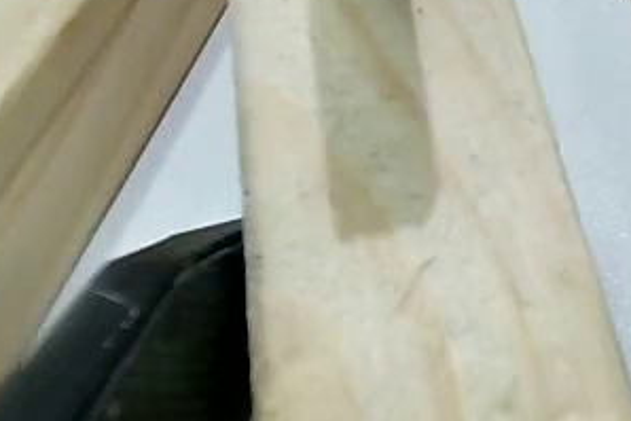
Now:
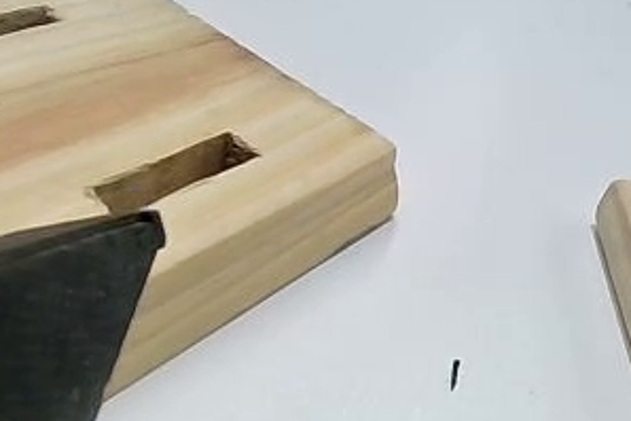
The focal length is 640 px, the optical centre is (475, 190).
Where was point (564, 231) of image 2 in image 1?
out of view
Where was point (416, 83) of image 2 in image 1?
out of view
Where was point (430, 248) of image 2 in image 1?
out of view
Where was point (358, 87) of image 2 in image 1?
out of view
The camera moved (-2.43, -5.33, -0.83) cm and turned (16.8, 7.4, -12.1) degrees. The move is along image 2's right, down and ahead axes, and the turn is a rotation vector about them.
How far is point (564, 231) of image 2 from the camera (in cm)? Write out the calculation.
In image 1: out of view, so can't triangulate
Depth by eye ≈ 19.8 cm
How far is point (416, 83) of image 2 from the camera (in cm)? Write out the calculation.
In image 1: out of view, so can't triangulate
Depth by eye ≈ 24.7 cm
